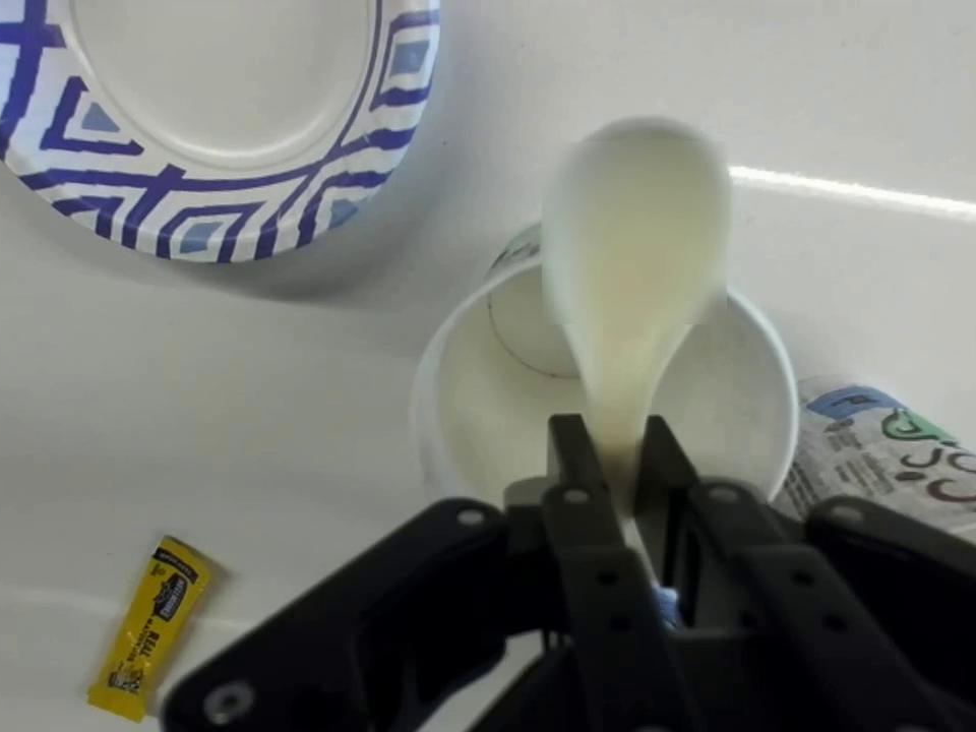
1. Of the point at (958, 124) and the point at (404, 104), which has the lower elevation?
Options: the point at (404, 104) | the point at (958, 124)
the point at (958, 124)
